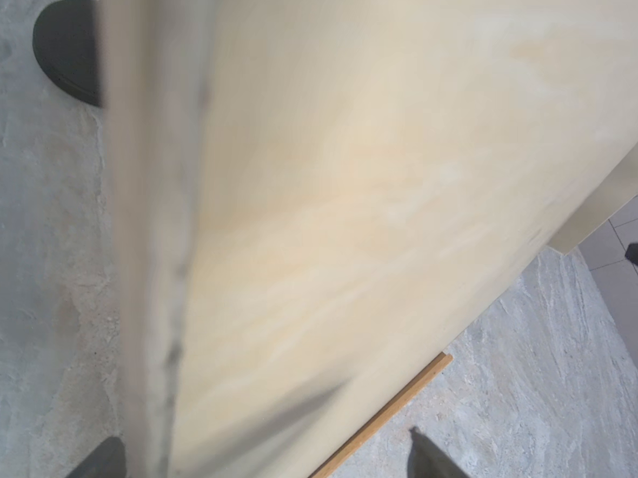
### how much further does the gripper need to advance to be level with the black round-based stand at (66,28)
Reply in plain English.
To be level with the black round-based stand, the gripper must still advance 0.314 m.

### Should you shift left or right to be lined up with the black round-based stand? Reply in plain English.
Horizontally, the black round-based stand is offset from the gripper to the left.

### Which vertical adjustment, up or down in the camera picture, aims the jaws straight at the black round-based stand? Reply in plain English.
In the wrist camera frame, the gripper points at the black round-based stand by going up.

